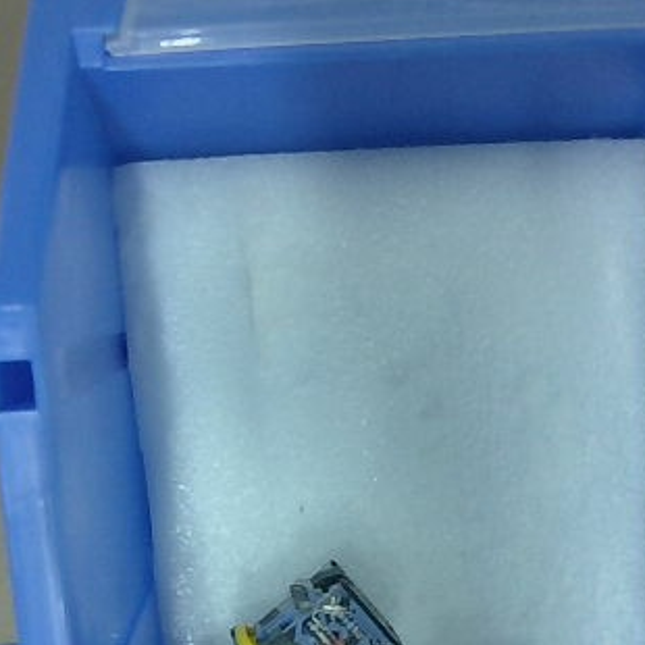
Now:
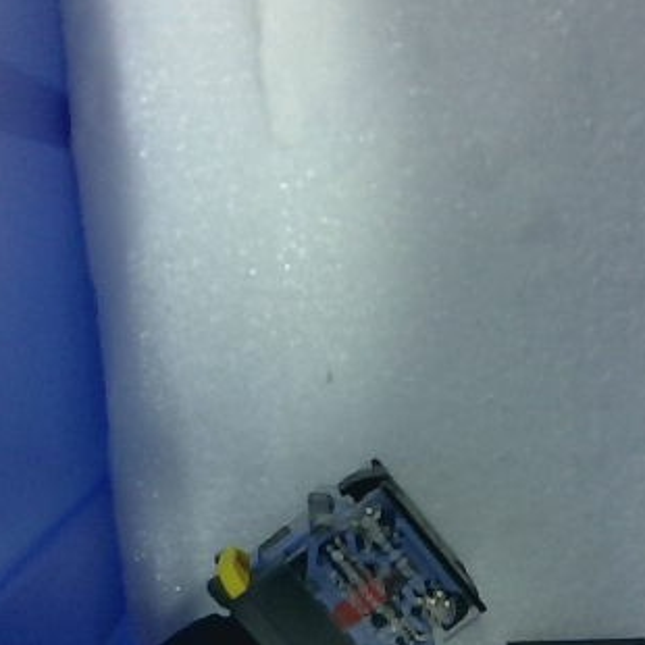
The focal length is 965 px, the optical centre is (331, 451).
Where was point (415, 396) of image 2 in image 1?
[356, 518]
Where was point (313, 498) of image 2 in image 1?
[293, 589]
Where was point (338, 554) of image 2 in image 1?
[314, 626]
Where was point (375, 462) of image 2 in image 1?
[333, 563]
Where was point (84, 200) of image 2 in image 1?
[137, 402]
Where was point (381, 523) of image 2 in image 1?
[341, 605]
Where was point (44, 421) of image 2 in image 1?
[129, 552]
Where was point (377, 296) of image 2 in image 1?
[330, 456]
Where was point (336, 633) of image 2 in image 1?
out of view
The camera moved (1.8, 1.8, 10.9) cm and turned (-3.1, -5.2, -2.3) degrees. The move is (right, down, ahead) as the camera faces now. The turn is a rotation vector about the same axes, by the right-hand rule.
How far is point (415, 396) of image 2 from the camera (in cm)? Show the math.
Same point in image 1: (356, 518)
Lens distortion: small
Corrected for the turn = (356, 518) rotated by (3.1, 5.2, 2.3) degrees = (442, 469)
Shift in y = 469 - 396 = 73 px
Pixels from centre = 469 - 451 = 18 px
Depth = (focal length * move down - pixels from centre * move ahead) / shift = (965 * 1.8 - 18 * 10.9) / 73 = (1737 - 196.2) / 73 = 1540.8 / 73 = 21.1 cm
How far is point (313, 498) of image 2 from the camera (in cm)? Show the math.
Same point in image 1: (293, 589)
Lens distortion: small
Corrected for the turn = (293, 589) rotated by (3.1, 5.2, 2.3) degrees = (376, 536)
Shift in x = 376 - 313 = 63 px
Pixels from centre = 376 - 331 = 45 px
Depth = (focal length * move right - pixels from centre * move ahead) / shift = (965 * 1.8 - 45 * 10.9) / 63 = (1737 - 490.5) / 63 = 1246.5 / 63 = 19.8 cm
